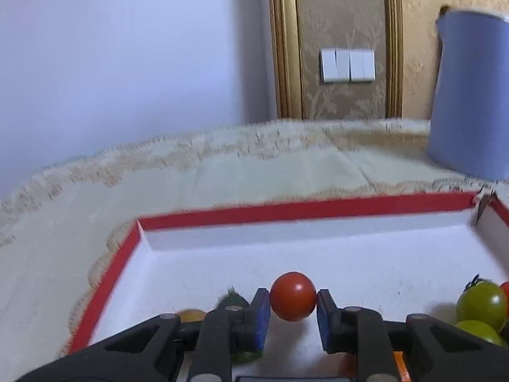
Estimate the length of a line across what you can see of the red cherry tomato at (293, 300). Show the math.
Real span ≈ 2.5 cm
Edge pixels: (293, 271), (293, 321)
Span in pixels = 321 − 271 = 50 px
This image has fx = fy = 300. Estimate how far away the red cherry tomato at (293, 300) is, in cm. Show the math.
Distance from the camera = focal length × real span / span in pixels = 300 × 2.5 / 50 = 15.0 cm
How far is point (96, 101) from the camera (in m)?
0.66
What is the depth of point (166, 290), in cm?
20.2
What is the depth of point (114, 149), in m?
0.51
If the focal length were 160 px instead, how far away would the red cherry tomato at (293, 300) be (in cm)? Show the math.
Distance from the camera = focal length × real span / span in pixels = 160 × 2.5 / 50 = 8.0 cm
